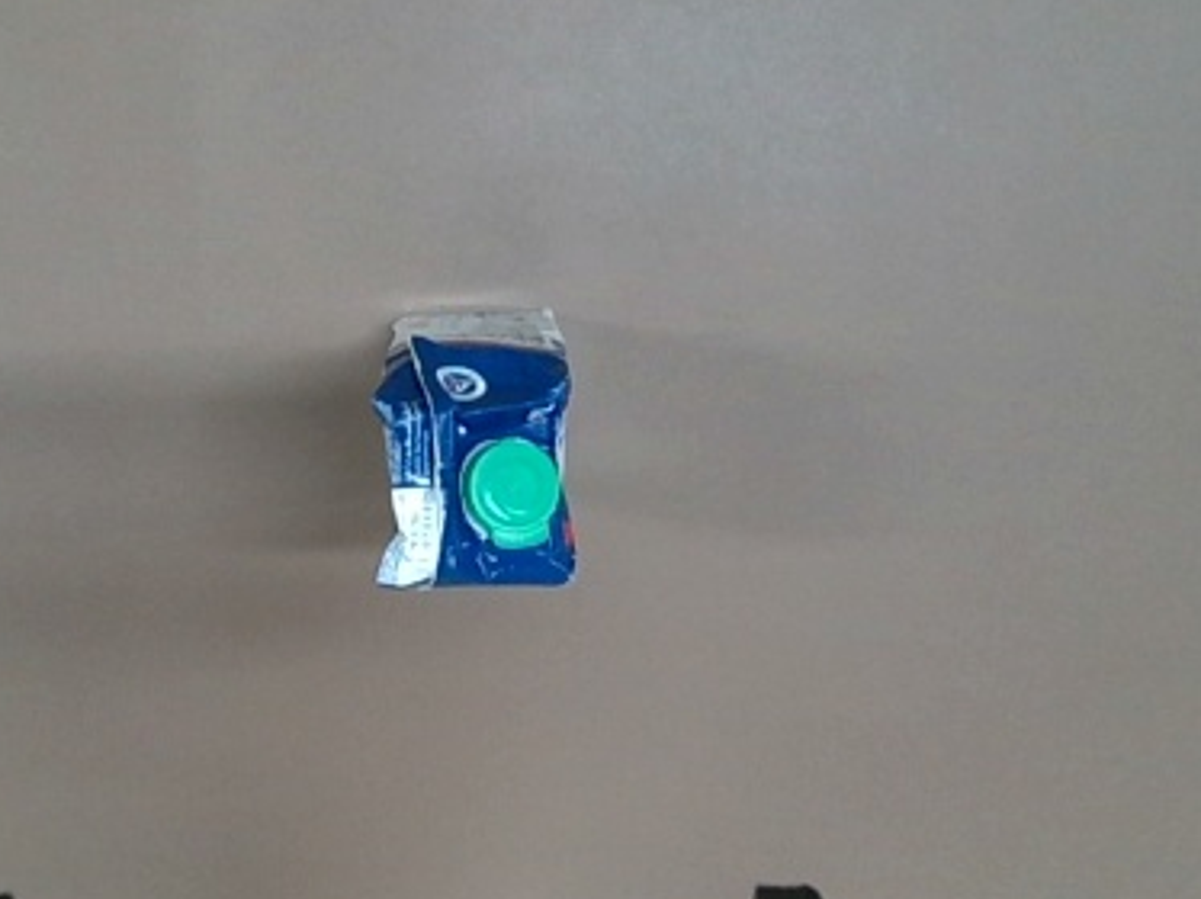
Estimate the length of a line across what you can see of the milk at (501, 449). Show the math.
True size: about 5.6 cm
Edge pixels: (391, 451), (564, 448)
Size in pixels = sqrt((564 - 391)^2 + (451 - 448)^2) = 173 px
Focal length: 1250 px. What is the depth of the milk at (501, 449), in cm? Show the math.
Depth = focal length * true size / size in pixels = 1250 * 5.6 / 173 = 40.5 cm
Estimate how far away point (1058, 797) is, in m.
0.64
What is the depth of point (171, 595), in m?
0.62
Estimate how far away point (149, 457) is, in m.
0.61
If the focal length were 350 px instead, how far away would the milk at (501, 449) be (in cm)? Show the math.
Depth = focal length * true size / size in pixels = 350 * 5.6 / 173 = 11.3 cm
